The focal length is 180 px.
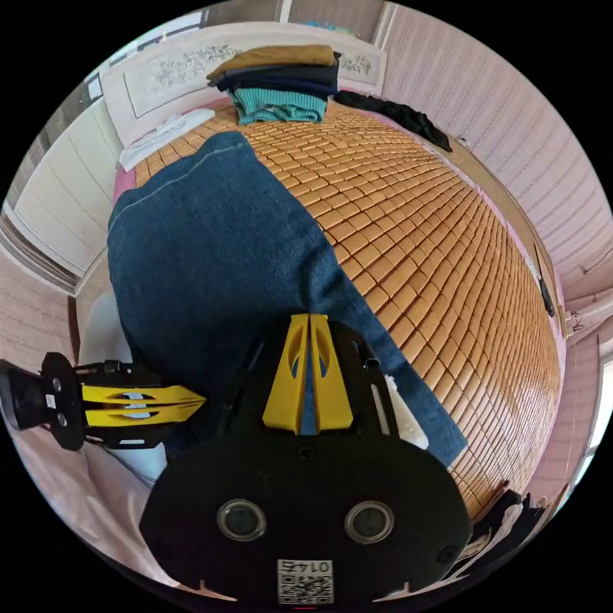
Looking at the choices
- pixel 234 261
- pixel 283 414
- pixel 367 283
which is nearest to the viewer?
pixel 283 414

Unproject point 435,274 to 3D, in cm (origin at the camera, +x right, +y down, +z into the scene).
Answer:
(20.0, -6.2, 23.9)

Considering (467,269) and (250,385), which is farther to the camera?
(467,269)

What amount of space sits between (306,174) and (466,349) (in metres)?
0.392

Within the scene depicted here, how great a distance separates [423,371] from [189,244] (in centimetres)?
32.1

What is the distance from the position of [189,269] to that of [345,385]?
0.192 meters

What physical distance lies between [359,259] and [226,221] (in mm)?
172

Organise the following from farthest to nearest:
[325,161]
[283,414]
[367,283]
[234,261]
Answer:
[325,161]
[367,283]
[234,261]
[283,414]

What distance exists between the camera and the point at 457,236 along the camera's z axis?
27.6cm

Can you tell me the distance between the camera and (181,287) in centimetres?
16.1

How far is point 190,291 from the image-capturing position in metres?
0.163

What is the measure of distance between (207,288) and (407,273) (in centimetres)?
25.4

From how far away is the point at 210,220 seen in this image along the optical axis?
0.181m

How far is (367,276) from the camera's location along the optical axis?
218 millimetres

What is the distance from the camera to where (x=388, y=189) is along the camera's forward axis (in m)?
0.282

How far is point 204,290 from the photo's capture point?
16.5 centimetres

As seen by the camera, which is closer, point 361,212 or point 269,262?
point 269,262

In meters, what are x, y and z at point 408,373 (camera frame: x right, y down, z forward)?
(0.109, 0.065, 0.171)

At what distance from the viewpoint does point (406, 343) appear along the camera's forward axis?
0.198m

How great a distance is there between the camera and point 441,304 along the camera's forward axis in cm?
22.4

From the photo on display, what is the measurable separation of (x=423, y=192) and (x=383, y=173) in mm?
105

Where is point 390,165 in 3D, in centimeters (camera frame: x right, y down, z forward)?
(19.4, -35.1, 31.4)

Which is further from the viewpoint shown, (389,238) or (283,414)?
(389,238)
